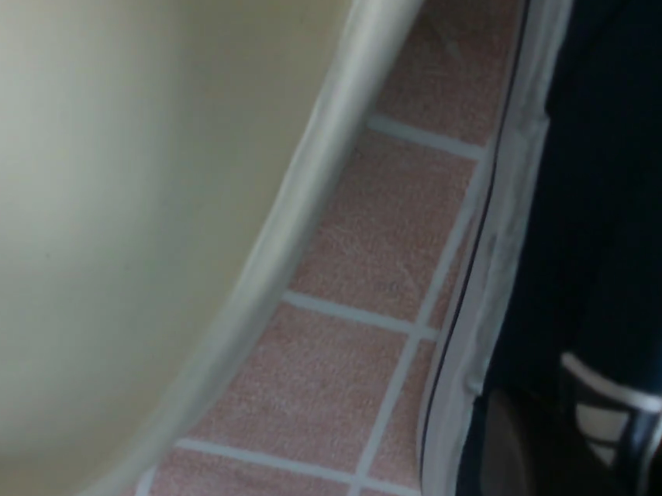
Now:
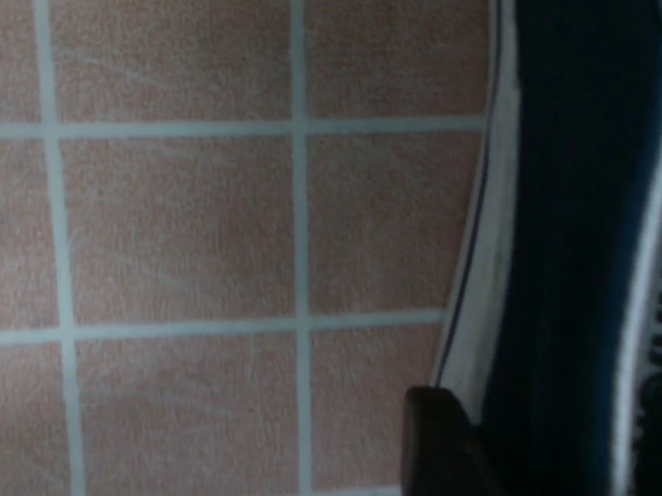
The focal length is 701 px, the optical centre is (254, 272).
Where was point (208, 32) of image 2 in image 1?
out of view
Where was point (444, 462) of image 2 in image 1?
on the gripper
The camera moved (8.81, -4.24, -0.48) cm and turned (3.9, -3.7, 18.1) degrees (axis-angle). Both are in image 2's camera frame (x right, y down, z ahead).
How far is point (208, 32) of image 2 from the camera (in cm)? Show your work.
Same point in image 1: out of view, so can't triangulate
Depth ≈ 14.9 cm
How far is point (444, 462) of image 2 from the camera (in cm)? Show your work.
Same point in image 1: it moves with the camera, so can't triangulate
Depth ≈ 9.1 cm
